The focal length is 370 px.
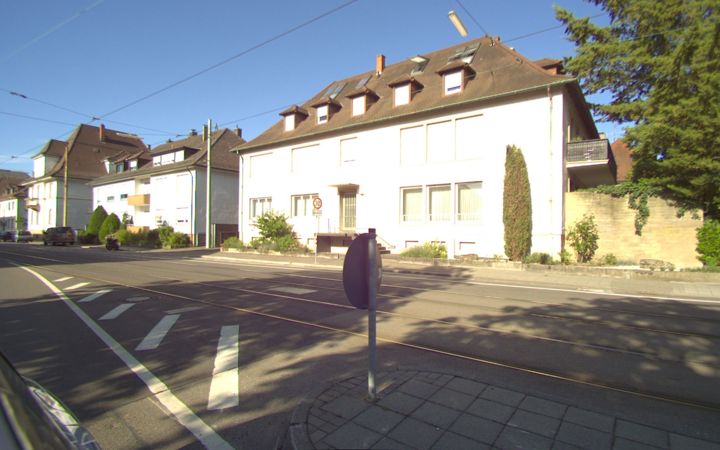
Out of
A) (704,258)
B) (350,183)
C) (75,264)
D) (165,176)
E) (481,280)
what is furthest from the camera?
(165,176)

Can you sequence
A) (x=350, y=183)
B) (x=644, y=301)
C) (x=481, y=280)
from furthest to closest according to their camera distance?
(x=350, y=183) > (x=481, y=280) > (x=644, y=301)

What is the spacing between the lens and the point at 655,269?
12.4 m

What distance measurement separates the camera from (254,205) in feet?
93.3

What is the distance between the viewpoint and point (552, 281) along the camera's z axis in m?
12.0

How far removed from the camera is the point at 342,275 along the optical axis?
40.8ft

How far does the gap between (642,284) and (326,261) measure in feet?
41.8

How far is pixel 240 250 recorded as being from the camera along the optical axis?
25.4 meters

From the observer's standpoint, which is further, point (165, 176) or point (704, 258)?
point (165, 176)

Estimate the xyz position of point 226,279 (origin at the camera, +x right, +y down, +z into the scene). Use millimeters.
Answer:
(-3627, 1551, 10609)

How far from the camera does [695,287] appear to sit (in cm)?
1088

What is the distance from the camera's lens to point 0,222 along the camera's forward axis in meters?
68.9

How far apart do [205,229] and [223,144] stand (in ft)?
30.5

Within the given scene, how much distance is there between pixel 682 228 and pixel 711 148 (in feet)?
10.6

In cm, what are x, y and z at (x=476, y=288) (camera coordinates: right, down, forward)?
(324, 168, 994)

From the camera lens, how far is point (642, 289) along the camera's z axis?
35.3 feet

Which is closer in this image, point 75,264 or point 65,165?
point 75,264

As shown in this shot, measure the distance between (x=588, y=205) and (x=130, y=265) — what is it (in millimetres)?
19027

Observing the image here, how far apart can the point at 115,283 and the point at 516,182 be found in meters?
14.7

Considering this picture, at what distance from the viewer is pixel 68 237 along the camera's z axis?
129ft

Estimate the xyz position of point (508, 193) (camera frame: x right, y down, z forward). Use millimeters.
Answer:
(6544, -1235, 15871)

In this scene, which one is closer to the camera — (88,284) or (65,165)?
(88,284)

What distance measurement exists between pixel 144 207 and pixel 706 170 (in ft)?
144
